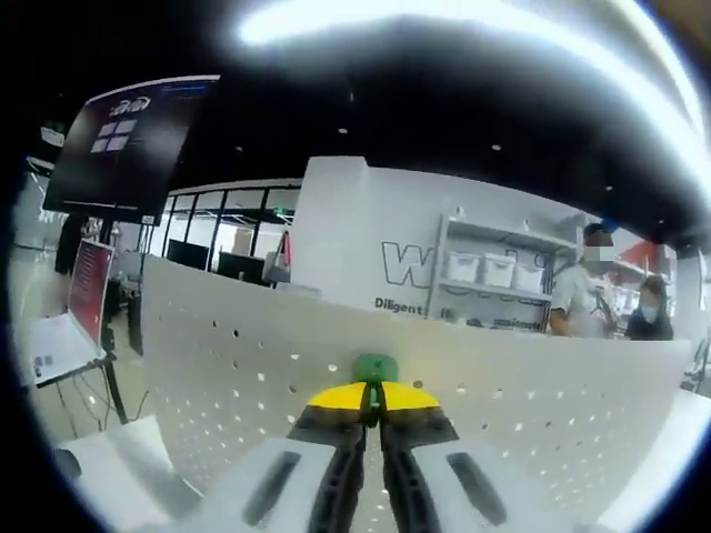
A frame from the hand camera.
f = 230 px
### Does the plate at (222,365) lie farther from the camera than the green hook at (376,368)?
yes

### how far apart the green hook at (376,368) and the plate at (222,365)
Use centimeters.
approx. 12.5 cm

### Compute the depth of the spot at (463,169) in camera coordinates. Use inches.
approx. 101.5 in

